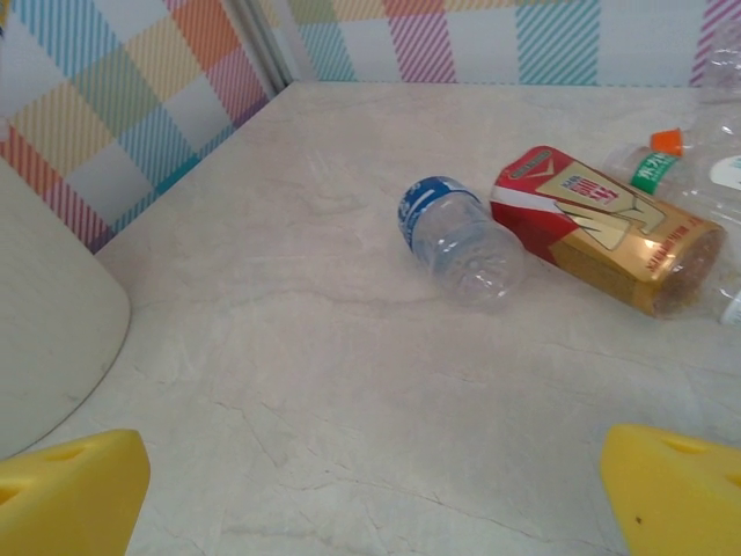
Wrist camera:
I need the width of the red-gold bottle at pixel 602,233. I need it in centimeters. 6.5 centimeters
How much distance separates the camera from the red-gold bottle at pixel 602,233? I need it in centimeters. 28.0 centimeters
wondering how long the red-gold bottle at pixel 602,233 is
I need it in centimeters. 14.4 centimeters
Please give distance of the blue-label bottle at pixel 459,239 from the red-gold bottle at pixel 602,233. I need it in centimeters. 8.8 centimeters
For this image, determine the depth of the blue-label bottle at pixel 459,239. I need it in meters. 0.287 meters
